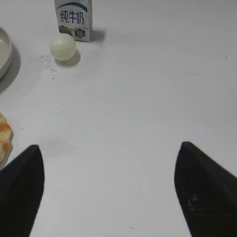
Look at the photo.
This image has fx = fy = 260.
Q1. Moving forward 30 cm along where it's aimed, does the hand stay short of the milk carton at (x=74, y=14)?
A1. yes

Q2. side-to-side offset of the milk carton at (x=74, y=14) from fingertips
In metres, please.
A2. Roughly 0.058 m to the left.

